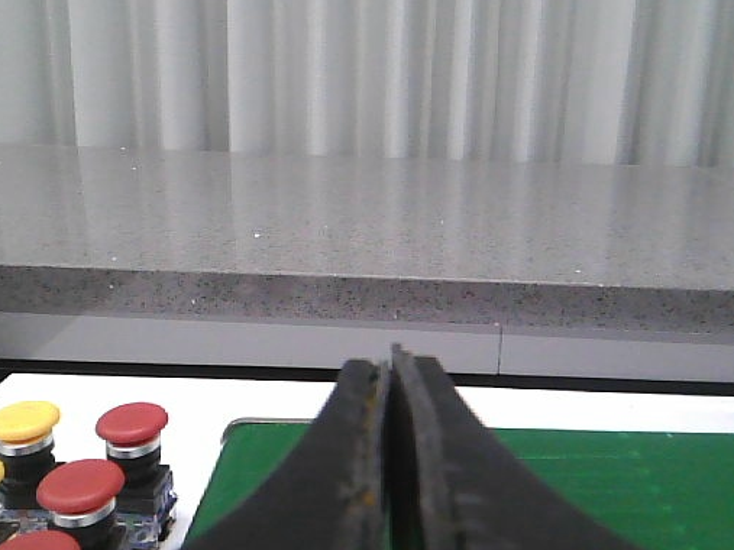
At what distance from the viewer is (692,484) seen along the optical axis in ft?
1.180

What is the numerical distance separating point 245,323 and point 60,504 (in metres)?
0.277

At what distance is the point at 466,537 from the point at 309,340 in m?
0.539

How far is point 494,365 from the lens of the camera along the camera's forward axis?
23.86 inches

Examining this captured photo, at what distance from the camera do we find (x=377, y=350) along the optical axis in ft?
1.982

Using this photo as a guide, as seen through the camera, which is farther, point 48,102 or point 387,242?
point 48,102

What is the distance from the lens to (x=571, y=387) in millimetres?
608

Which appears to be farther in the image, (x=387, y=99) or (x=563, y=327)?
(x=387, y=99)

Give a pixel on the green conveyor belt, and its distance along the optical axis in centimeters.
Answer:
(617,507), 34.2 centimeters

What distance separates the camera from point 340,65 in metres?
1.134

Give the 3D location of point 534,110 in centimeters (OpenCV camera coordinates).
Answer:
(27.1, -26.5, 112.9)

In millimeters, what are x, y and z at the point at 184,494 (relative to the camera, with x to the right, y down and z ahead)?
(-116, 139, 464)

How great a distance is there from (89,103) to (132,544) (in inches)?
35.92

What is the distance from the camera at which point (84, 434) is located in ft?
1.738

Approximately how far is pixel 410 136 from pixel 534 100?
8.19 inches

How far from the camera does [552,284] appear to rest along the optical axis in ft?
1.864

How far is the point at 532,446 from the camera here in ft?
1.280
